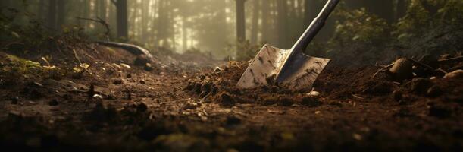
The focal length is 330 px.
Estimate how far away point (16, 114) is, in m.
2.48
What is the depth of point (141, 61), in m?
7.67
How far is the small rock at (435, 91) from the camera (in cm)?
266.8
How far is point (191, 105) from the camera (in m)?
3.08
